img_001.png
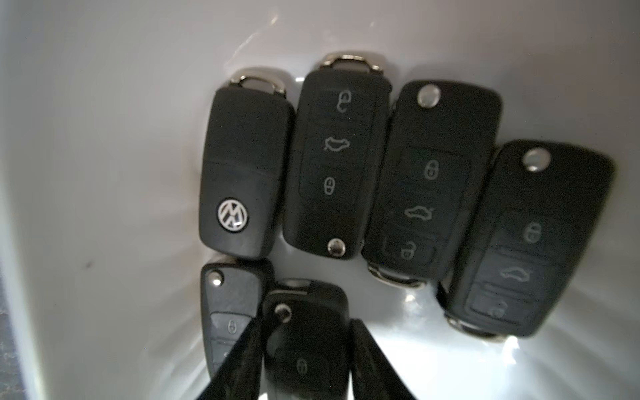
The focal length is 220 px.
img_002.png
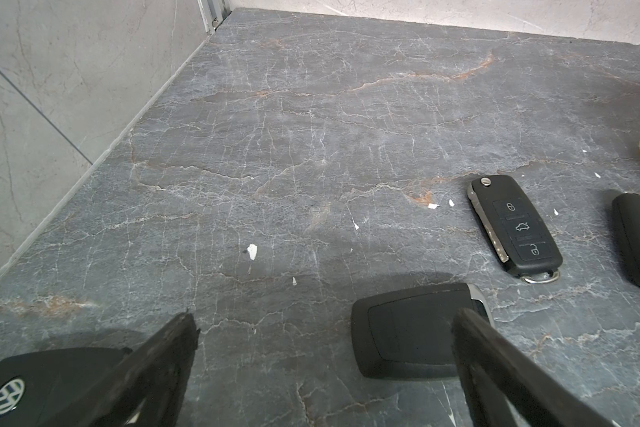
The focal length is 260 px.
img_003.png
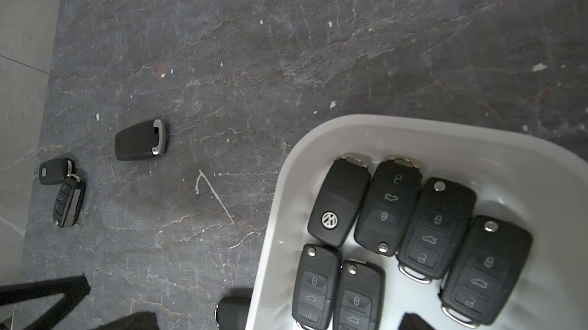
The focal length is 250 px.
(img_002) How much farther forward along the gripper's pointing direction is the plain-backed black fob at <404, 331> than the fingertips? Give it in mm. 25
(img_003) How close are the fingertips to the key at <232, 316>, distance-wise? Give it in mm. 159
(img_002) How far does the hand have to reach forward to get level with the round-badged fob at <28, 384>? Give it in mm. 7
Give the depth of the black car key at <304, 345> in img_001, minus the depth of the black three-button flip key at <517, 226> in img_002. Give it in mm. -81
